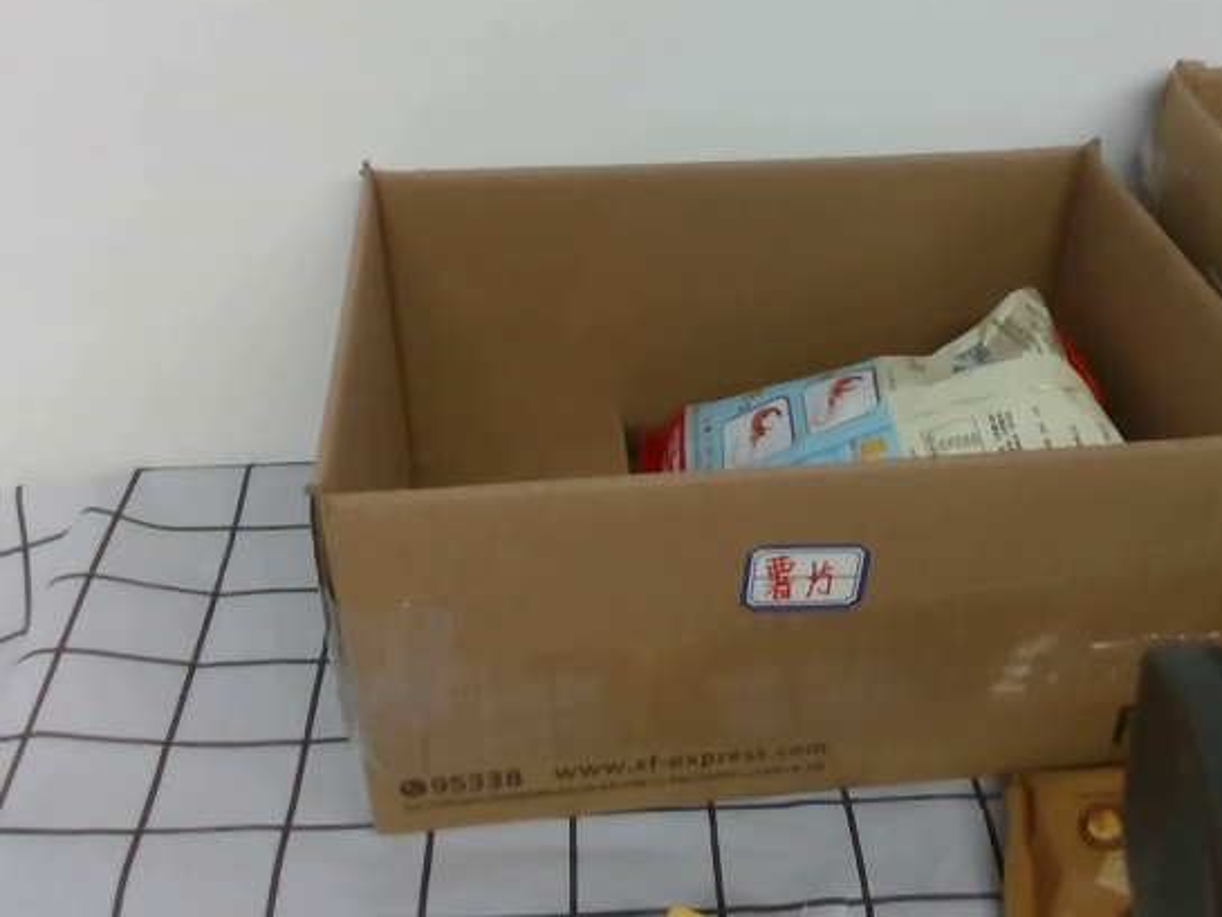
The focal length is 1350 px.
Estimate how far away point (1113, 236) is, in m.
0.554
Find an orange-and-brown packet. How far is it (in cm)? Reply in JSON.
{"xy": [1063, 814], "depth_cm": 46.1}
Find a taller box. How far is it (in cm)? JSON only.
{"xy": [550, 649], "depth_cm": 41.6}
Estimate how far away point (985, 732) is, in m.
0.476
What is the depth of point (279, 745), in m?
0.498
